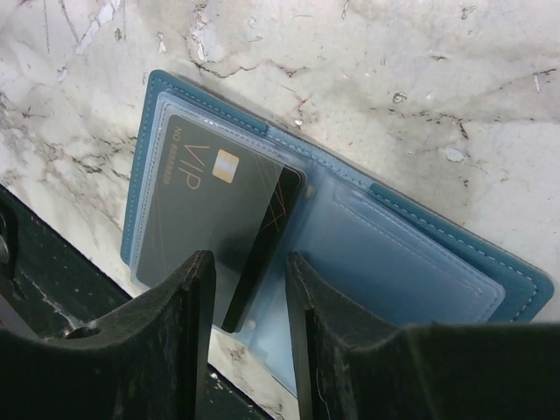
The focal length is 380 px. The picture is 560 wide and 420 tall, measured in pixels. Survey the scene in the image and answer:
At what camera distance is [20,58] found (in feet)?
0.75

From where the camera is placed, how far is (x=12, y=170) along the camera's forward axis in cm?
27.9

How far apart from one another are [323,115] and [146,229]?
4.05 inches

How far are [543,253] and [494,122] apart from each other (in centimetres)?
3.8

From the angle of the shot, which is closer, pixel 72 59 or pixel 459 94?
pixel 459 94

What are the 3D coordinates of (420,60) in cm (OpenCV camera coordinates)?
(4.0, -4.3, 11.1)

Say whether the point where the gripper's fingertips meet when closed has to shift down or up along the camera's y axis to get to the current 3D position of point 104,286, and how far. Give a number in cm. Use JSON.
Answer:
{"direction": "down", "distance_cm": 3.1}

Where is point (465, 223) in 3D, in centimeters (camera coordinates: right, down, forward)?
(5.5, 0.4, 11.6)

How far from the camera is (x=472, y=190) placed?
4.42 inches

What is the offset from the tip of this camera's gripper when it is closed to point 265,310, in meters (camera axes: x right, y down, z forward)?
(0.006, 0.023, 0.015)

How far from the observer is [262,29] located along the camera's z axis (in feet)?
0.44

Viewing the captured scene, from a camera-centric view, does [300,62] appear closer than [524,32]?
No

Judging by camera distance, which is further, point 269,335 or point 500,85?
point 269,335

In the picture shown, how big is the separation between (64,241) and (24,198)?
0.05 meters

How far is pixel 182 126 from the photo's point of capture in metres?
0.15

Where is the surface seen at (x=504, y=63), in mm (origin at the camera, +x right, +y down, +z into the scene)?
(58, -38, 100)

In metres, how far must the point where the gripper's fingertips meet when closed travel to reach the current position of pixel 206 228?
0.03

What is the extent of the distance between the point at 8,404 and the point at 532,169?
11.9cm

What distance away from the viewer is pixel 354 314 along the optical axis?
0.279 feet

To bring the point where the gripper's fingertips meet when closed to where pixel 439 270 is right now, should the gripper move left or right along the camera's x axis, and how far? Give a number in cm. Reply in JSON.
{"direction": "right", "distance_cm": 6.1}

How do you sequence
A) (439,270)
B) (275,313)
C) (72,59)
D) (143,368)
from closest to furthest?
(143,368) → (439,270) → (275,313) → (72,59)

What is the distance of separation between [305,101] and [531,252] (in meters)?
0.08

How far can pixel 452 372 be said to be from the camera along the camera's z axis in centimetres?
3.1

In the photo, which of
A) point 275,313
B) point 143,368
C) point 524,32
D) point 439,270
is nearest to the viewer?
point 143,368

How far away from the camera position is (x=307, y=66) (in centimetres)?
12.9

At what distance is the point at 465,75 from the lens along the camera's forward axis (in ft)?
0.35

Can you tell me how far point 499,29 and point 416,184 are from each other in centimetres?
4.6
